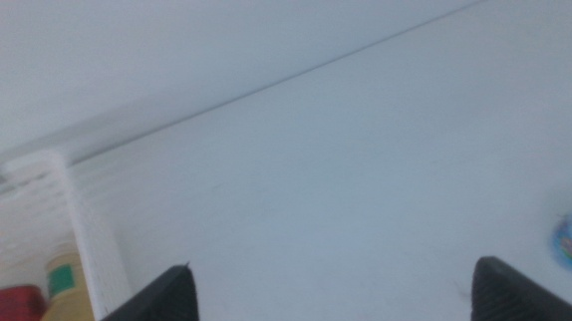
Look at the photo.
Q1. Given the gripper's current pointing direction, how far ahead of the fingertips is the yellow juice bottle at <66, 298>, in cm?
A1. Approximately 27.1 cm

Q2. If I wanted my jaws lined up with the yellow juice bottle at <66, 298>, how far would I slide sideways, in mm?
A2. Left: 249 mm

